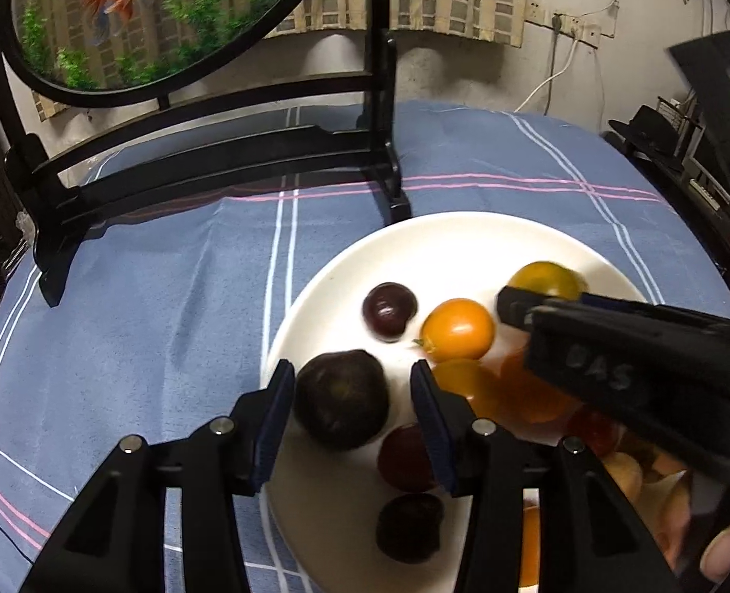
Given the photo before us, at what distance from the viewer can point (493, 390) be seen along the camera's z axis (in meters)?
0.126

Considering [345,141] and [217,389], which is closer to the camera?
[217,389]

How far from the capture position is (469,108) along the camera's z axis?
369 millimetres

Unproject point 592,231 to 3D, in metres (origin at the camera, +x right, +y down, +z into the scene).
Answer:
(0.207, -0.057, 0.228)

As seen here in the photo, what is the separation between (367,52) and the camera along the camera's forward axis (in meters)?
0.185

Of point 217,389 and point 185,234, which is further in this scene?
point 185,234

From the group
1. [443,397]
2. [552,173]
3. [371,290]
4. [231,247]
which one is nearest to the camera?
[443,397]

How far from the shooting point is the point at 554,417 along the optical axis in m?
0.130

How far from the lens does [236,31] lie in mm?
146

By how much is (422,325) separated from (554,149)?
0.317 meters

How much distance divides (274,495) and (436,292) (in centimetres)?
14.2

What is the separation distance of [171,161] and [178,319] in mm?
143

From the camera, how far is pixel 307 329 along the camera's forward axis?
0.154 meters

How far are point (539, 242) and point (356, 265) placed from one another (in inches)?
5.18

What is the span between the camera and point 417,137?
0.316 metres

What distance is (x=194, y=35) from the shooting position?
0.139 meters

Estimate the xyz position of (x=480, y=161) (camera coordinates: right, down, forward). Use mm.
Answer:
(118, -135, 285)

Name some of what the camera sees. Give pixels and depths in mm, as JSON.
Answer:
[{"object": "dark plum", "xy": [342, 404], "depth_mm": 123}]
